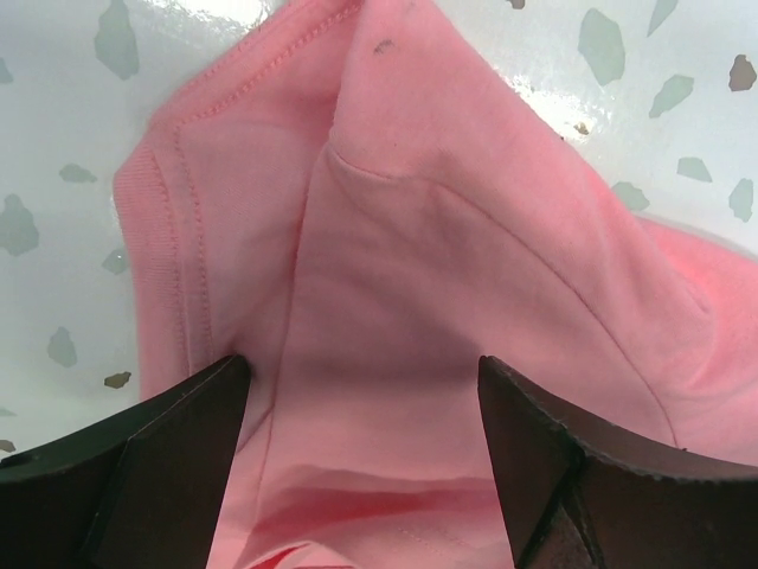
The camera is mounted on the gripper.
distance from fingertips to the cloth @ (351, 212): 2 inches.
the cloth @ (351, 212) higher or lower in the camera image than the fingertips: Higher.
